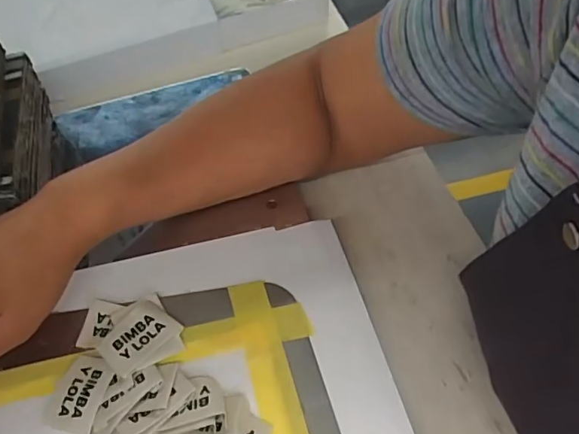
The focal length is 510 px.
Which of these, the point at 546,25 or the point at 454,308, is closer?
the point at 546,25

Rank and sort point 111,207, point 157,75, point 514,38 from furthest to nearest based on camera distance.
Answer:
point 157,75
point 111,207
point 514,38

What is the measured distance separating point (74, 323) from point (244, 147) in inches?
6.66

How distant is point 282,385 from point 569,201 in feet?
0.569

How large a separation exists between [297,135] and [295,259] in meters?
0.087

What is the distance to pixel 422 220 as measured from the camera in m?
0.402

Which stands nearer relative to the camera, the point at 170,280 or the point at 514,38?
the point at 514,38

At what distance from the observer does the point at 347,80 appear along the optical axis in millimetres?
359

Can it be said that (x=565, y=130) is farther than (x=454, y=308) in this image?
No

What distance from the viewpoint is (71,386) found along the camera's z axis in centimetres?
29.2

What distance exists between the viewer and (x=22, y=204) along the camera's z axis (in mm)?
305

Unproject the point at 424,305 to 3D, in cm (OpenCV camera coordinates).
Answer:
(8.8, 6.1, 35.7)

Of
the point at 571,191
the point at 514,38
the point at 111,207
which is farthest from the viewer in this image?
the point at 111,207

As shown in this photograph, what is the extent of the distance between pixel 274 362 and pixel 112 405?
0.100 meters

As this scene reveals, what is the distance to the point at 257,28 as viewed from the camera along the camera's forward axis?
1.772 ft

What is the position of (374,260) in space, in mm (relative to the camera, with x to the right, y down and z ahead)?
(58, 32, 378)

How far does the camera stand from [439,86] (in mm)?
312

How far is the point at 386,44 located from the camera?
1.077 ft

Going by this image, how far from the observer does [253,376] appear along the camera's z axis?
0.303 meters

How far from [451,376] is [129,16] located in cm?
71.4

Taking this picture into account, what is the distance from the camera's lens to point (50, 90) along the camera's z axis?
0.491 metres

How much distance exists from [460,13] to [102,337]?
0.922ft

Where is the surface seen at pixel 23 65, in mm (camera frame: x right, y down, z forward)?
(-212, -121, 384)
